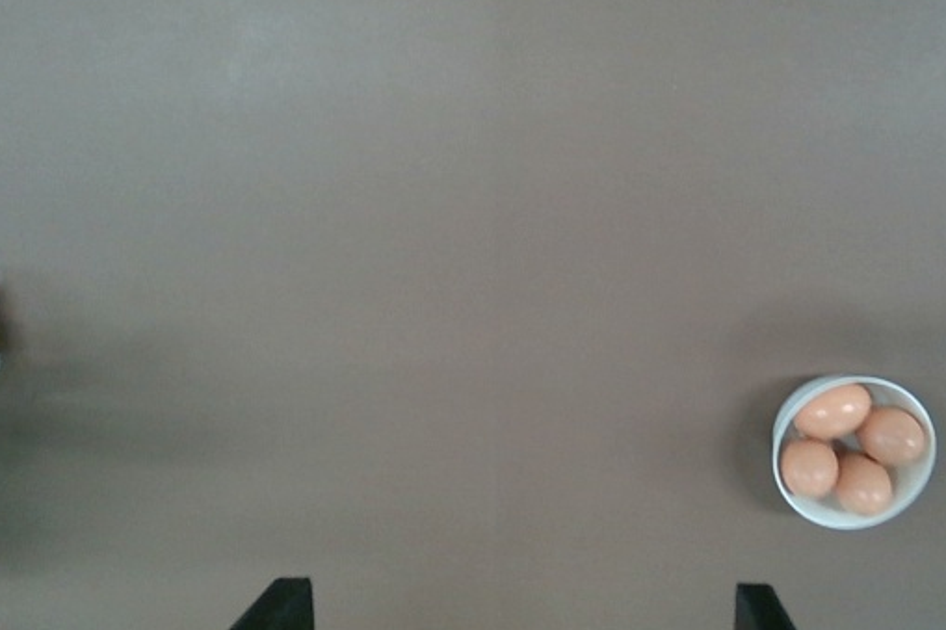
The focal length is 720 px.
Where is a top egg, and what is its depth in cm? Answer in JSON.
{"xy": [839, 407], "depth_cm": 52.0}
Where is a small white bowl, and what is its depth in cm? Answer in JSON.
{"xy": [909, 476], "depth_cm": 53.1}
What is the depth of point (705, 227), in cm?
52.9
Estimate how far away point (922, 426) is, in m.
0.521
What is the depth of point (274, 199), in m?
0.525
